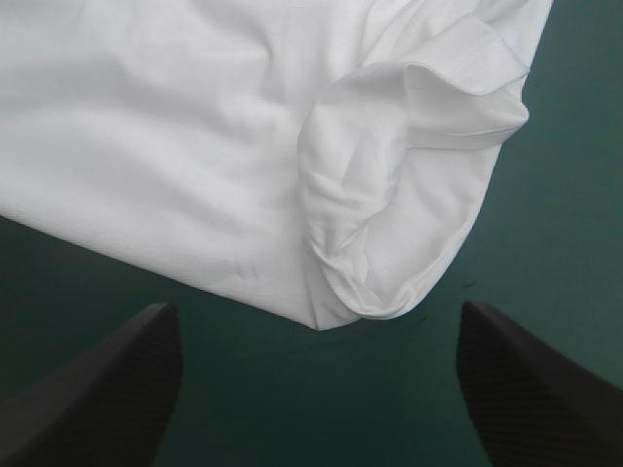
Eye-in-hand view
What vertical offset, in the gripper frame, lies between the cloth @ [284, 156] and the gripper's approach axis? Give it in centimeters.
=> up 0.3 cm
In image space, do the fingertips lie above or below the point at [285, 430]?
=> above
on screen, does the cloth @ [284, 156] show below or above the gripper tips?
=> above
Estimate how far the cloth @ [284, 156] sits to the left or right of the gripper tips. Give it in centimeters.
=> left 1.7 cm
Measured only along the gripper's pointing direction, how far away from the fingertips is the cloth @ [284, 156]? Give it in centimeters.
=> 17.4 cm
